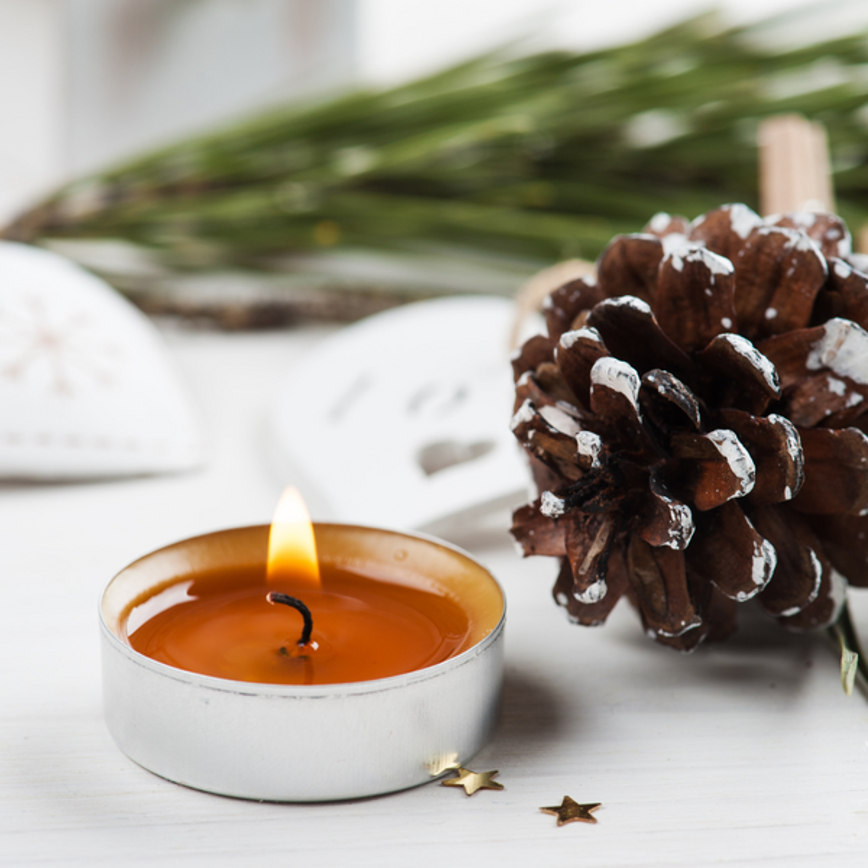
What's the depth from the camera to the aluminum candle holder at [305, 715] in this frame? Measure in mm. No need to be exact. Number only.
141

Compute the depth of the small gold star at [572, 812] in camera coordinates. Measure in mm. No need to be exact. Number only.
144

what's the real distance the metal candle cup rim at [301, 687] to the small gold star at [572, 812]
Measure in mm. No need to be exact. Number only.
28

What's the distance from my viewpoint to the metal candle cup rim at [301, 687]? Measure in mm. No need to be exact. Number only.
141

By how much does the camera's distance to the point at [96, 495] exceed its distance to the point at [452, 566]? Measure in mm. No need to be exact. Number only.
61

